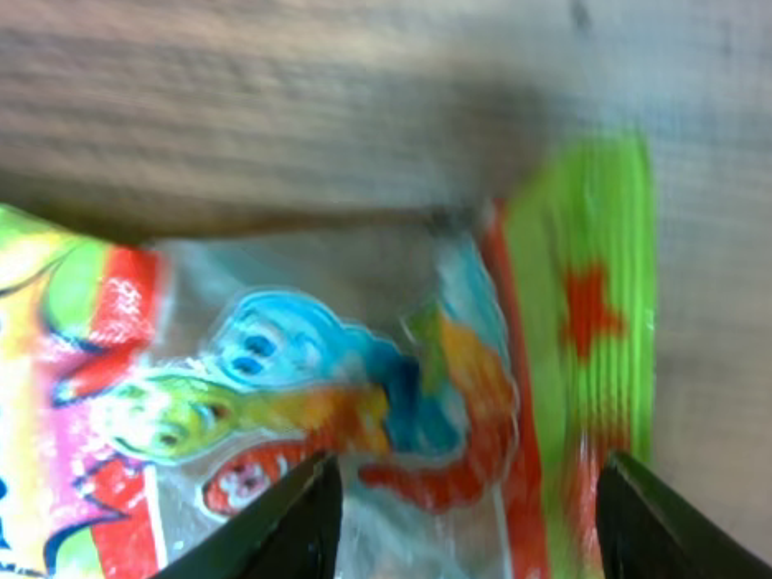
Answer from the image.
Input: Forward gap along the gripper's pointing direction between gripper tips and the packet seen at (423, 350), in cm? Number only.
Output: 1.8
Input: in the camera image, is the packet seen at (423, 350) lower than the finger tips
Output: no
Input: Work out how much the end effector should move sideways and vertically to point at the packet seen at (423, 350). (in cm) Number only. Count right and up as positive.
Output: (-0.8, 1.5)
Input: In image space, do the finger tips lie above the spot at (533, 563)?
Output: yes
